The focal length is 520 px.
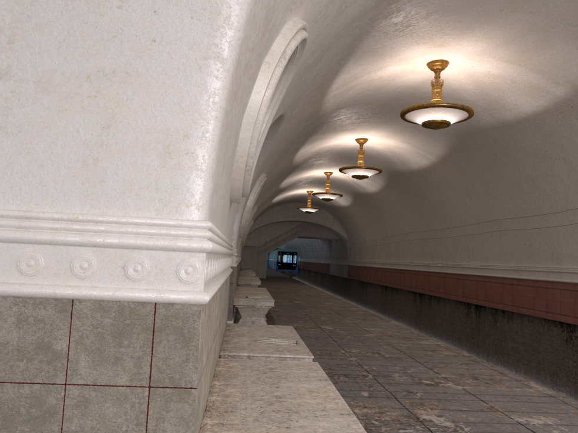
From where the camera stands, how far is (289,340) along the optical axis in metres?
3.82

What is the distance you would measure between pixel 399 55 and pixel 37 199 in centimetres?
616

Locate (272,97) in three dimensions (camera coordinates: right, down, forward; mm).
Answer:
(-118, -870, 3789)

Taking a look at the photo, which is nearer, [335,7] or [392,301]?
[335,7]

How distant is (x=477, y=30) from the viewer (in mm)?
6330

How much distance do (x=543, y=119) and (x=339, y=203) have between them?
14.9m

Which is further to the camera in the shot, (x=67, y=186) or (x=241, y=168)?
(x=241, y=168)

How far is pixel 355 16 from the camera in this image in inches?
188

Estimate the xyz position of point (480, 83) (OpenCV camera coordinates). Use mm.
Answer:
(2887, -2009, 7867)

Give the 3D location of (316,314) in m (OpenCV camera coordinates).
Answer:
(0.57, 2.05, 10.84)

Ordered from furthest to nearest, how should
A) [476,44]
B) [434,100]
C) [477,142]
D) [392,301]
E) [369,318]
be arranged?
1. [392,301]
2. [369,318]
3. [477,142]
4. [434,100]
5. [476,44]

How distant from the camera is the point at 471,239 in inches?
489

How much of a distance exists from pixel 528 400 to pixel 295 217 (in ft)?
72.1

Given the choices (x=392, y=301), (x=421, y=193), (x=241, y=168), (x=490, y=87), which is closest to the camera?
(x=241, y=168)

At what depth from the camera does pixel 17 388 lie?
5.13 feet

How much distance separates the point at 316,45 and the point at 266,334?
99.6 inches

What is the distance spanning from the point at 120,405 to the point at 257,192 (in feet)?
24.1

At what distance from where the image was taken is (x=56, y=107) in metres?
1.64

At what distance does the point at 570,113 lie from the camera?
289 inches

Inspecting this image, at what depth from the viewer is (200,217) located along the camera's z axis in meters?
1.67

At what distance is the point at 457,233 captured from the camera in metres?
13.2

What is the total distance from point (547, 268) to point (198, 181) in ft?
30.2

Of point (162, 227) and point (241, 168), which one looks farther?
point (241, 168)
